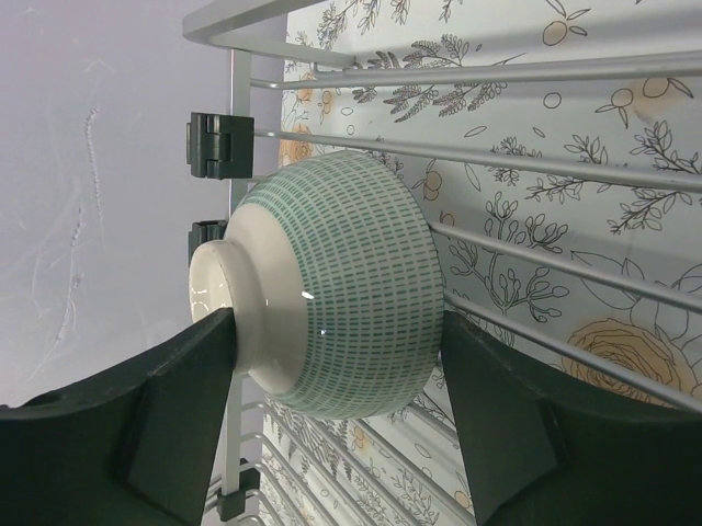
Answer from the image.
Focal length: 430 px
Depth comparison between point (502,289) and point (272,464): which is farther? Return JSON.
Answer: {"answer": "point (272,464)"}
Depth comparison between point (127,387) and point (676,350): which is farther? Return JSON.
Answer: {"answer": "point (676,350)"}
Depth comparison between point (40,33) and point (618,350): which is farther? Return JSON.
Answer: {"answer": "point (40,33)"}
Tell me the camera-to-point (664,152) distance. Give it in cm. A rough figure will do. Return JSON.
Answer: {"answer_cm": 13}
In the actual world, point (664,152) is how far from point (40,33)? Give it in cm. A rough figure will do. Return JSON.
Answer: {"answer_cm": 32}
